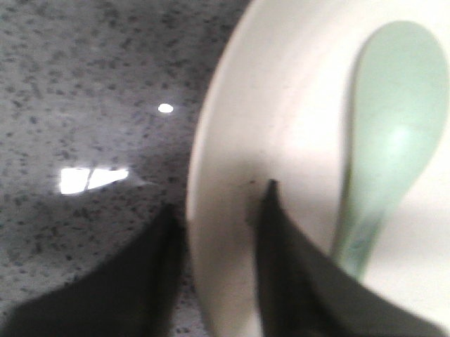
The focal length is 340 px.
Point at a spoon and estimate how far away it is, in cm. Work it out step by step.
Position in the image: (401, 103)
Opposite edges: (351, 145), (432, 156)
Apparent size = sqrt((432 - 351)^2 + (156 - 145)^2) = 82 px
Physical size ≈ 3.3 cm
Distance = focal length * physical size / apparent size = 340 * 3.3 / 82 = 13.7 cm
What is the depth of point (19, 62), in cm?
12.2
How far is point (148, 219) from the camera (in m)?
0.132
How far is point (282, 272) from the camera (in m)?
0.092
